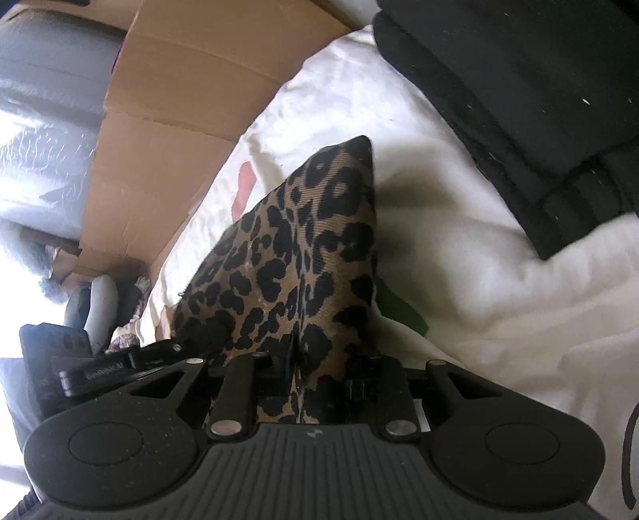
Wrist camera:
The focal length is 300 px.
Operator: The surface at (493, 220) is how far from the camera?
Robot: Approximately 0.112 m.
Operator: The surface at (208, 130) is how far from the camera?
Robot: Approximately 0.342 m.
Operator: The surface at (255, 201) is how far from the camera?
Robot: Approximately 0.281 m.
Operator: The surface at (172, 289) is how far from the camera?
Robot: Approximately 0.435 m.
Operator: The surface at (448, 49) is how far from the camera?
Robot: Approximately 0.111 m.
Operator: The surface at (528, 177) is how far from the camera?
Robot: Approximately 0.090 m.
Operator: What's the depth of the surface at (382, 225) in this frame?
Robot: Approximately 0.157 m.
